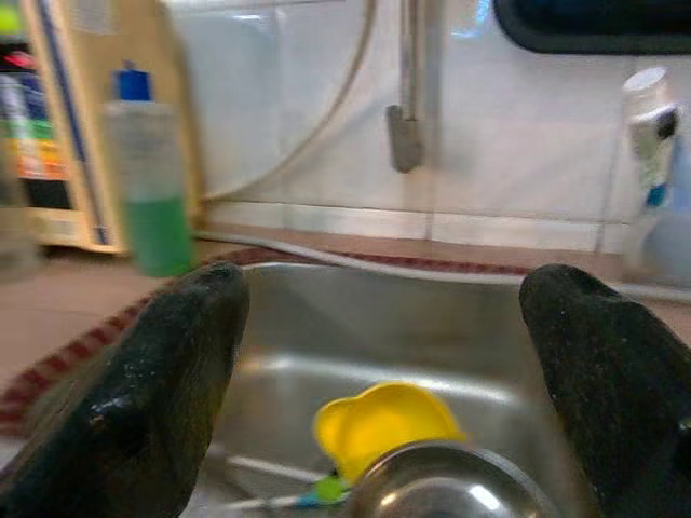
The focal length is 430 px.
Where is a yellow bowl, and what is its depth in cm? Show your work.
Location: (390, 416)
Opposite edges: (323, 449), (443, 403)
Size in the image = sqrt((443 - 323)^2 + (449 - 403)^2) = 129 px
Real size: about 11.3 cm
Distance = focal length * real size / size in the image = 430 * 11.3 / 129 = 37.7 cm
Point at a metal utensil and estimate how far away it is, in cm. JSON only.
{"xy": [428, 479], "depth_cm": 33.2}
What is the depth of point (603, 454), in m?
0.070
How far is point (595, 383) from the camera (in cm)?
7.2
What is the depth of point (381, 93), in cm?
49.7
